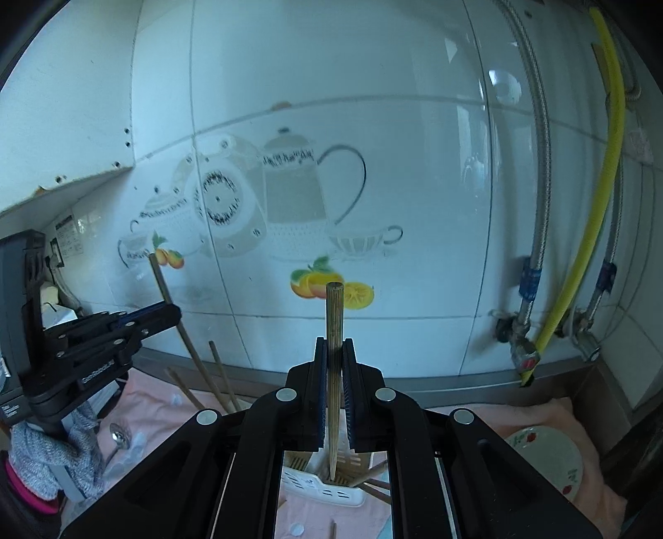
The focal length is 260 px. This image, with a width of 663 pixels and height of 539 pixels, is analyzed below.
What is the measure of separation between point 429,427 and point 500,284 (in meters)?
0.265

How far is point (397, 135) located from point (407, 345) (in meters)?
0.254

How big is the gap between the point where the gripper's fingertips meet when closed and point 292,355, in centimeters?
25.2

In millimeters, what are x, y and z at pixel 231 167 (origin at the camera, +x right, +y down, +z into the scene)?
(-113, -129, 252)

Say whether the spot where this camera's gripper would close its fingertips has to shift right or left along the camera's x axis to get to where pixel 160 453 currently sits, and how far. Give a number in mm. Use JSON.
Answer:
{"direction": "left", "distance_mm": 48}

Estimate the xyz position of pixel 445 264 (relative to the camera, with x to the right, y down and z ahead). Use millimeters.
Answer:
(128, -20, 264)

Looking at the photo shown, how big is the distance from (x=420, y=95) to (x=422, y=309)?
0.240 m

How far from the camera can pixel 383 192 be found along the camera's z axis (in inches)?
9.51

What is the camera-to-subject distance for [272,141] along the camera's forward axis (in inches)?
9.19

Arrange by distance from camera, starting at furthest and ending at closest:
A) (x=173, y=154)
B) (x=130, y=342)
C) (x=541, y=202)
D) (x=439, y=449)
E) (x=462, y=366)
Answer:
(x=462, y=366), (x=173, y=154), (x=541, y=202), (x=130, y=342), (x=439, y=449)

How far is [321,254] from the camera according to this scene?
28.4 cm

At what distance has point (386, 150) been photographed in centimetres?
22.1

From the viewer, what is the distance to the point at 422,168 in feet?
0.733

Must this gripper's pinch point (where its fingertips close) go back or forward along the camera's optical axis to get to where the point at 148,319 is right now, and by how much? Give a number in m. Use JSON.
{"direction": "forward", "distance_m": 0.027}

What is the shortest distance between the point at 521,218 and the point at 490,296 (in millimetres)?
103

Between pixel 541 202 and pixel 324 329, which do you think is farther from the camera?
pixel 324 329

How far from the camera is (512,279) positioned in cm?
25.4

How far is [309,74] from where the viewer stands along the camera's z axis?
0.194m

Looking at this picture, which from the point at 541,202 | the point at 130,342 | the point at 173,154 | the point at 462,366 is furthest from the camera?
the point at 462,366

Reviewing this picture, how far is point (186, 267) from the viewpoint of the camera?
324 mm

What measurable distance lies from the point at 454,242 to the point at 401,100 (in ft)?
0.520

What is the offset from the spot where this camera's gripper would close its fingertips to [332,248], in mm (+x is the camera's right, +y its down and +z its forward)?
(1, -73, 149)

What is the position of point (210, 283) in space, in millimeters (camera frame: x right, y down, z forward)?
(-169, 2, 330)

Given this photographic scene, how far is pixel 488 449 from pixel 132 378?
69.1cm

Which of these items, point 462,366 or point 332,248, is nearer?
point 332,248

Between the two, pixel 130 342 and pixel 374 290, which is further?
pixel 374 290

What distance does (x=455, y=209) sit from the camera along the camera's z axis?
235 mm
